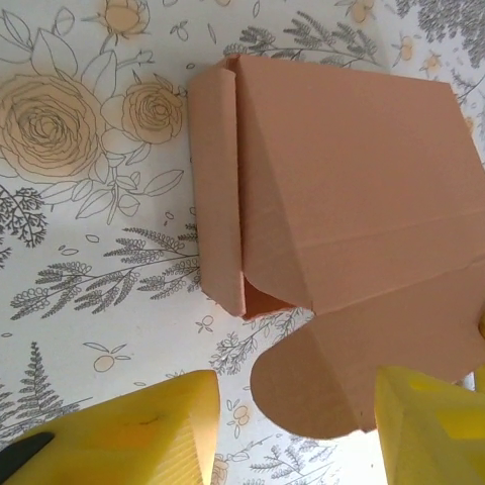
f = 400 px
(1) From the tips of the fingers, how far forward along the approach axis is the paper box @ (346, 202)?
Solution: About 7.8cm.
